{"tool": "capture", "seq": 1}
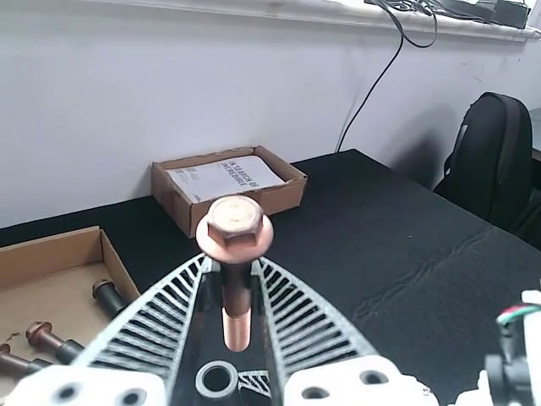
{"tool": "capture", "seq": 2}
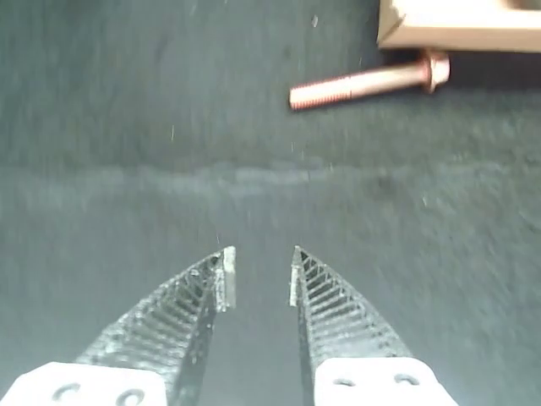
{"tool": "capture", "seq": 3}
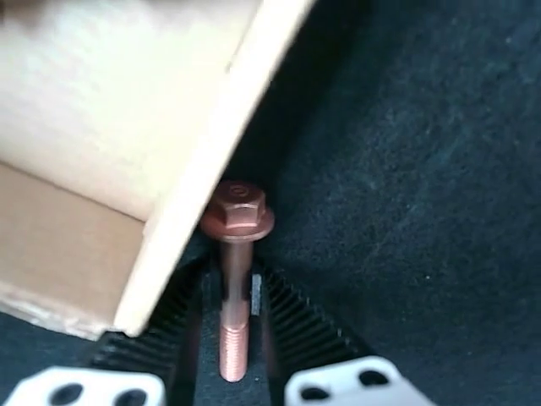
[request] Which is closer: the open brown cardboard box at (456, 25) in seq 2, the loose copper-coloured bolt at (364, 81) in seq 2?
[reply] open brown cardboard box
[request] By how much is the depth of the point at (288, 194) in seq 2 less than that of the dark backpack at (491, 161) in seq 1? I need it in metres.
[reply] 0.621
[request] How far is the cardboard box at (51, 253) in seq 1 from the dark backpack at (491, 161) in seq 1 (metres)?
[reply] 0.830
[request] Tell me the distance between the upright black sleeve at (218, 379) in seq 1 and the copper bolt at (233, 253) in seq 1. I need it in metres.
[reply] 0.088
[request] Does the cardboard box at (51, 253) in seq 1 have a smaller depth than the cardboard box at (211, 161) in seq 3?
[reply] nope
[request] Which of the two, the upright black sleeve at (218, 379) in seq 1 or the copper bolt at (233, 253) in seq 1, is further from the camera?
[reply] upright black sleeve
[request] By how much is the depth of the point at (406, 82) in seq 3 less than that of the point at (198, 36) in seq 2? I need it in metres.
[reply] 0.089
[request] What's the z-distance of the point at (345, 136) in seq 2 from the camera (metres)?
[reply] 0.193
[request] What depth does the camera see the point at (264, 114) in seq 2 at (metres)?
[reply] 0.194
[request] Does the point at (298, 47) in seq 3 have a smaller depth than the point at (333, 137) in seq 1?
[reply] yep
